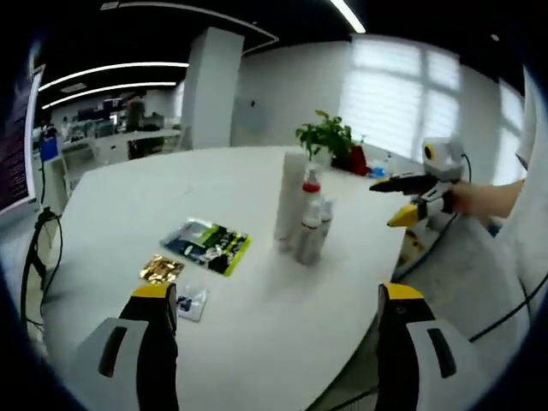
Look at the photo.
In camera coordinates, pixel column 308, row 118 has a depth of 2.650 m.
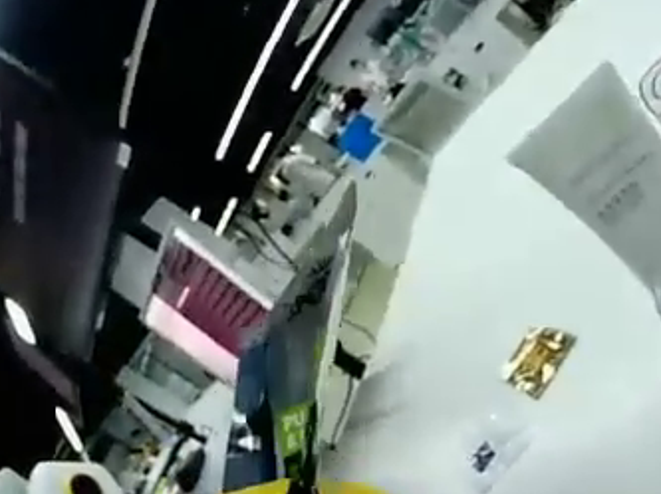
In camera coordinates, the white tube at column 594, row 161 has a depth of 0.142 m.
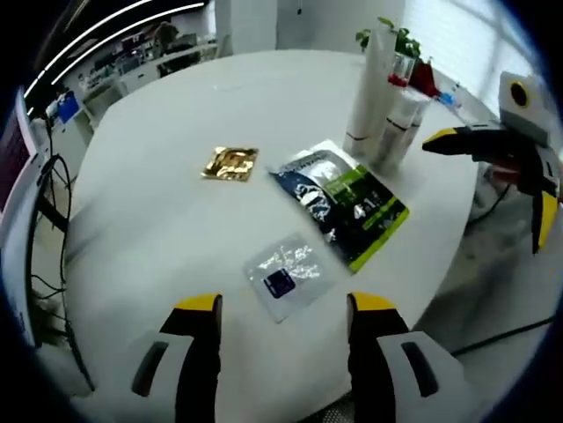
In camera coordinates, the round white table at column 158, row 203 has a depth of 0.203 m.
